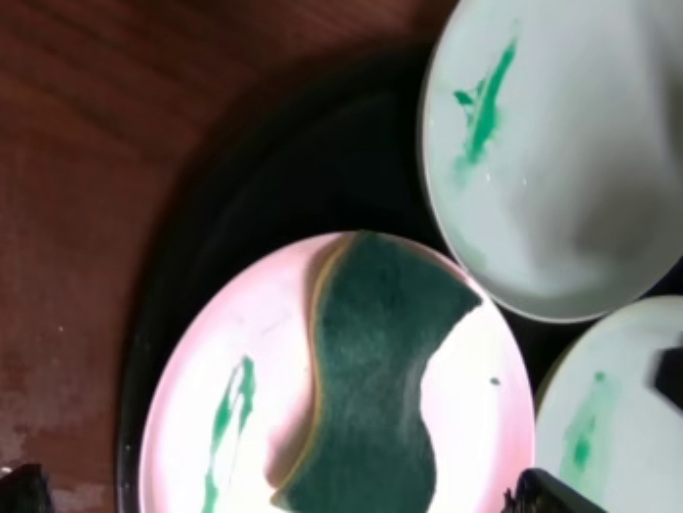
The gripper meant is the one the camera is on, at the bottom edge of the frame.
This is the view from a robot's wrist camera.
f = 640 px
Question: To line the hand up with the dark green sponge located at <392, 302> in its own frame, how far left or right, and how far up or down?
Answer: right 4.3 cm / down 4.6 cm

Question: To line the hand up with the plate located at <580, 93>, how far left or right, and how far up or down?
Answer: right 14.6 cm / up 1.7 cm

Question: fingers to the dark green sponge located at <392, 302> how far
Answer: 16.2 cm

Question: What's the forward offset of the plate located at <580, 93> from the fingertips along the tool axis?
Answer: 24.9 cm

